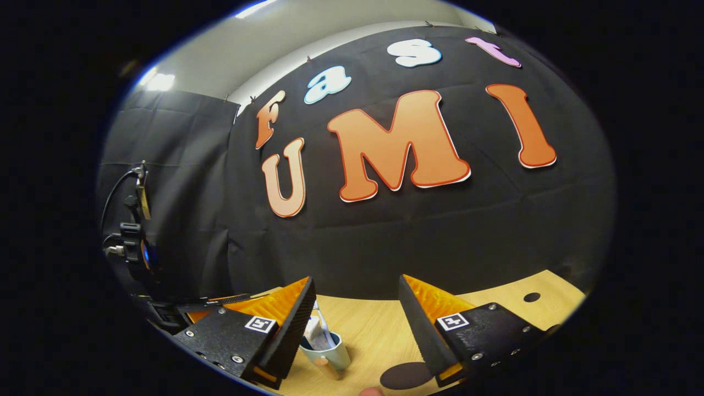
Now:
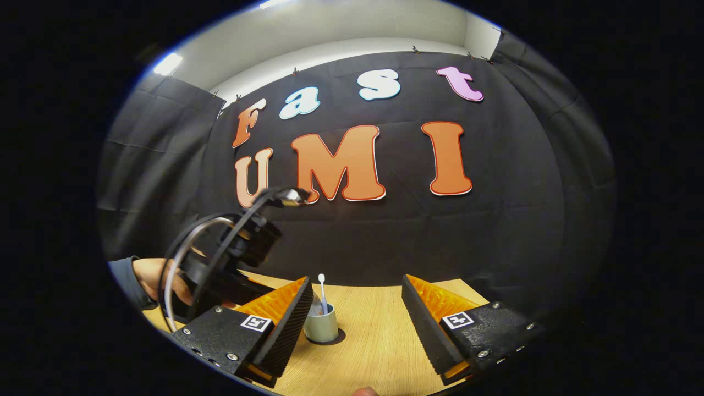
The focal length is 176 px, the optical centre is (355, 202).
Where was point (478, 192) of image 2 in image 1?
[561, 162]
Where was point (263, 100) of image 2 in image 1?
[281, 92]
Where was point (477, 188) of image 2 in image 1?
[559, 158]
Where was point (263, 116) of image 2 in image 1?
[284, 108]
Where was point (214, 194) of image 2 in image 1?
[243, 205]
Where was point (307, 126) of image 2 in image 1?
[343, 104]
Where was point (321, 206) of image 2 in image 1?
[382, 201]
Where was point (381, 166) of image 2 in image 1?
[457, 137]
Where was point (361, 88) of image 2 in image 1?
[395, 57]
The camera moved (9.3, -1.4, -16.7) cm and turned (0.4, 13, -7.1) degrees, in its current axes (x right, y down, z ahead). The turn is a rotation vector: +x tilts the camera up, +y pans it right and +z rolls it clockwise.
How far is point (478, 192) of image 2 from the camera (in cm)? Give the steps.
Same point in image 1: (561, 162)
Lens distortion: too large to triangulate
Depth by eye ≈ 47.0 cm
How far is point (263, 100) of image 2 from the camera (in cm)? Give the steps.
Same point in image 1: (281, 92)
Lens distortion: too large to triangulate
Depth by eye ≈ 77.6 cm
